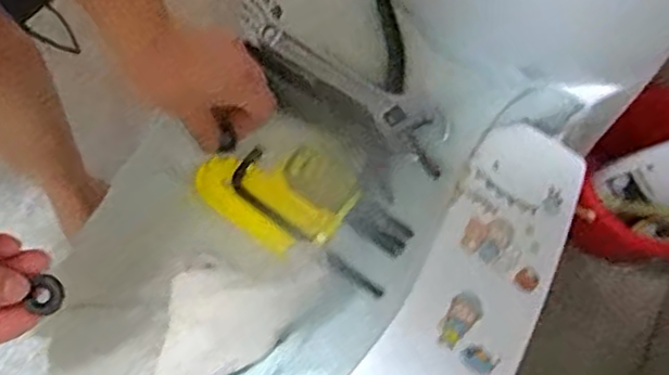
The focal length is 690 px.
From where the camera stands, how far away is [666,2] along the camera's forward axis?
1.856 ft

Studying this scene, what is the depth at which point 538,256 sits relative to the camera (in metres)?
0.538

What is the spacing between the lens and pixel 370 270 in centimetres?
52.6

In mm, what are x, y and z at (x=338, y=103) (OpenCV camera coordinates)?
(3, -68, 558)

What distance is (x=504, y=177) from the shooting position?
1.839 feet

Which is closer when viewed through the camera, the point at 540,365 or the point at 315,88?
the point at 315,88

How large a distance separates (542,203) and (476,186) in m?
0.055

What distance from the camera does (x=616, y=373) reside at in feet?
2.857

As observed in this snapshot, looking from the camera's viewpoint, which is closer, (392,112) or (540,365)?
(392,112)

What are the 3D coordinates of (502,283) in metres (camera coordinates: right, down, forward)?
(0.130, 0.074, 0.532)

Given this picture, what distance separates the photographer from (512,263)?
537 mm

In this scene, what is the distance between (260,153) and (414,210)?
0.130 meters

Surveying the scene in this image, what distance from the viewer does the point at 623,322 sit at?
0.917 meters

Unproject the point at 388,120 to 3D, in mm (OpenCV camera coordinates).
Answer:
(43, -53, 548)

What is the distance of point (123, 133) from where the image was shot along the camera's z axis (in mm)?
1023

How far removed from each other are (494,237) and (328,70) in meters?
0.191

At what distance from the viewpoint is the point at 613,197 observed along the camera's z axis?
0.924 m

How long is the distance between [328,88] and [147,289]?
0.704ft

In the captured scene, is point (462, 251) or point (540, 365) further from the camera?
point (540, 365)

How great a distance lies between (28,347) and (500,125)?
677 millimetres

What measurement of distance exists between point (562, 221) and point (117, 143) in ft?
2.298
